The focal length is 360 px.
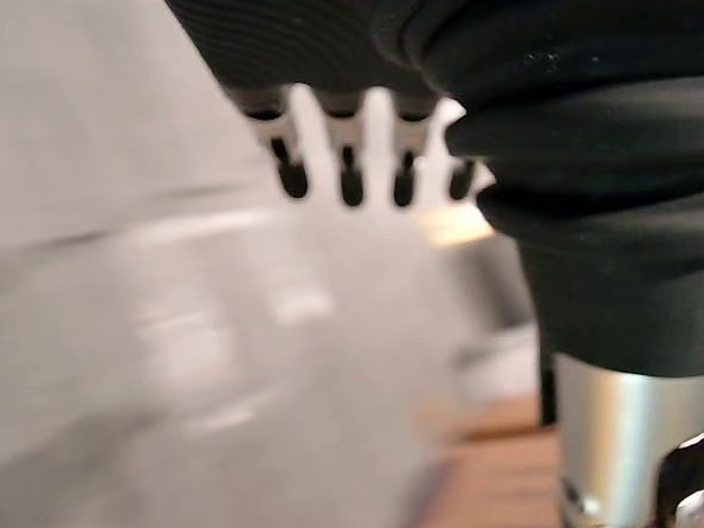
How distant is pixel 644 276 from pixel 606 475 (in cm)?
6.7

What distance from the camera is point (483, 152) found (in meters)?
0.067

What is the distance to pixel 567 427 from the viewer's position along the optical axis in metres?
0.096

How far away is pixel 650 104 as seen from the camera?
0.049 meters

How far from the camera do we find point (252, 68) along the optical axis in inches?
3.71

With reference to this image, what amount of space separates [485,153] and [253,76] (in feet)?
0.217

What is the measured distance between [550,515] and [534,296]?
74.2 centimetres

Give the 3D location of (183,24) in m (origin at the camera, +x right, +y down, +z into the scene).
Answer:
(-0.038, -0.055, 0.085)

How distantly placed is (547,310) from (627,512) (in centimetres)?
7.0

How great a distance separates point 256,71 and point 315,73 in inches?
0.60

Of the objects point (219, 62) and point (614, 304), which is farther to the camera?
point (219, 62)

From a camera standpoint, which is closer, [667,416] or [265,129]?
[667,416]

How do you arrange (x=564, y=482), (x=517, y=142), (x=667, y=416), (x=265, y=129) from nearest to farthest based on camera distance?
(x=517, y=142) < (x=667, y=416) < (x=564, y=482) < (x=265, y=129)

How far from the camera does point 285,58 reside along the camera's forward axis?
0.092m

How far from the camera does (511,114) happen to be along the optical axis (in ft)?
0.196

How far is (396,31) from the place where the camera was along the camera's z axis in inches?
2.76

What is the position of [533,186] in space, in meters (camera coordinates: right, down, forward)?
(0.033, -0.014, 0.065)

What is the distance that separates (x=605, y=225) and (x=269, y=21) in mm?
79

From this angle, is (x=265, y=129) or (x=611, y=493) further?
(x=265, y=129)

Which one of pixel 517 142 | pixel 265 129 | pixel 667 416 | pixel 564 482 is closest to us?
pixel 517 142

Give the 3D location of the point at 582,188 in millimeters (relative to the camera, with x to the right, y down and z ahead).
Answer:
(39, -13, 60)

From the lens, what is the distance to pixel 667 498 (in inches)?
3.60

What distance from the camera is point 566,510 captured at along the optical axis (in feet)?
0.347
